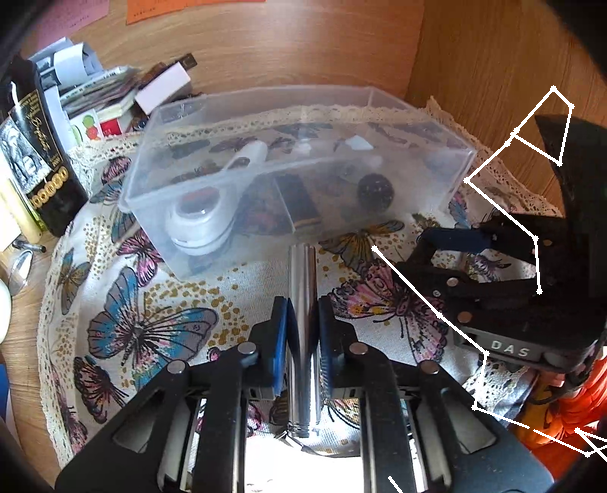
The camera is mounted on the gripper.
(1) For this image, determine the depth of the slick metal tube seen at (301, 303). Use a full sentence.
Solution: From the lens, the slick metal tube seen at (301, 303) is about 111 mm away.
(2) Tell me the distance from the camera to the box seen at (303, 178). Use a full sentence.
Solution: The box seen at (303, 178) sits 111 mm from the camera.
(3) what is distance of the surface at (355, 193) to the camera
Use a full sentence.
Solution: Measured from the camera, the surface at (355, 193) is 138 mm away.
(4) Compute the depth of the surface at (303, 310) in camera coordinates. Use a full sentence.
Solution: Measured from the camera, the surface at (303, 310) is 109 mm away.
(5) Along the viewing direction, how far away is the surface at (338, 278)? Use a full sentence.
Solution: The surface at (338, 278) is at a depth of 149 mm.
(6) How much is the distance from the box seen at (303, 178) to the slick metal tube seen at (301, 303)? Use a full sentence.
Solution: The straight-line distance between the box seen at (303, 178) and the slick metal tube seen at (301, 303) is 61 mm.
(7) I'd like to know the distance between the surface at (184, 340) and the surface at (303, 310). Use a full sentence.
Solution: The 3D distance between the surface at (184, 340) and the surface at (303, 310) comes to 73 mm.
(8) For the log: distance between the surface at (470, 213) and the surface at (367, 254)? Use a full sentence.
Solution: The real-world distance between the surface at (470, 213) and the surface at (367, 254) is approximately 154 mm.
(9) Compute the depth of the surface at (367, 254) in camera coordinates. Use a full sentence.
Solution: Seen from the camera, the surface at (367, 254) lies at a depth of 162 mm.
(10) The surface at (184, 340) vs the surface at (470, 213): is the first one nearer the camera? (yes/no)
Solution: Yes.
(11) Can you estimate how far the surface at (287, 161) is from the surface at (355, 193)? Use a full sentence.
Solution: A straight line from the surface at (355, 193) to the surface at (287, 161) would be 55 mm long.
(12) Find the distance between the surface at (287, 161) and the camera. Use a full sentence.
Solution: The camera's distance to the surface at (287, 161) comes out to 101 mm.
